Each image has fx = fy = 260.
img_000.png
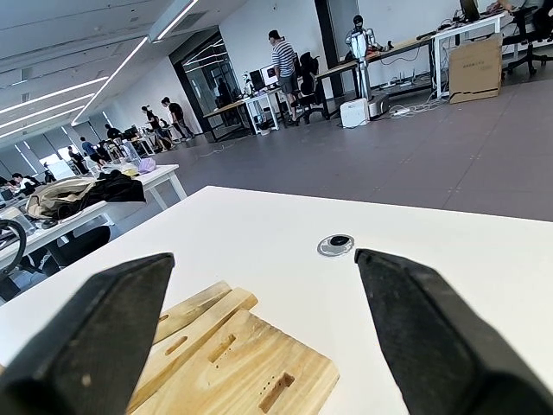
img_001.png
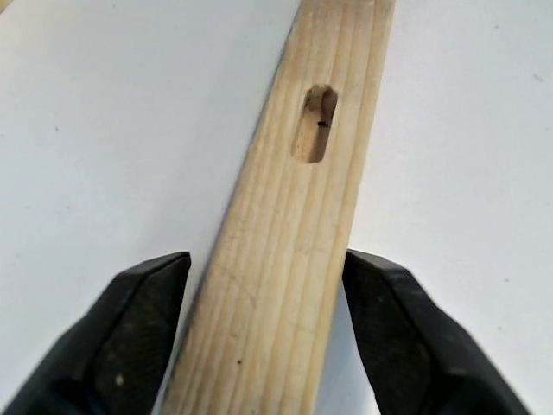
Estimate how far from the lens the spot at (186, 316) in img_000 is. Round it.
0.33 metres
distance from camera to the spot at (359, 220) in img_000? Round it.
0.44 metres
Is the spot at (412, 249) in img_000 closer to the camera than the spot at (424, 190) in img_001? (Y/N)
N
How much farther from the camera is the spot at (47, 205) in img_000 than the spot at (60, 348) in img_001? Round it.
1.19 metres
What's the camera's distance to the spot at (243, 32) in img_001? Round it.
0.14 metres
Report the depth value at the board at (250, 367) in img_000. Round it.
0.23 metres
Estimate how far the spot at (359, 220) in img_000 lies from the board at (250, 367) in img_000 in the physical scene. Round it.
0.30 metres
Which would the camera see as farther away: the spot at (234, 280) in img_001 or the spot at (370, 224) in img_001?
The spot at (370, 224) in img_001
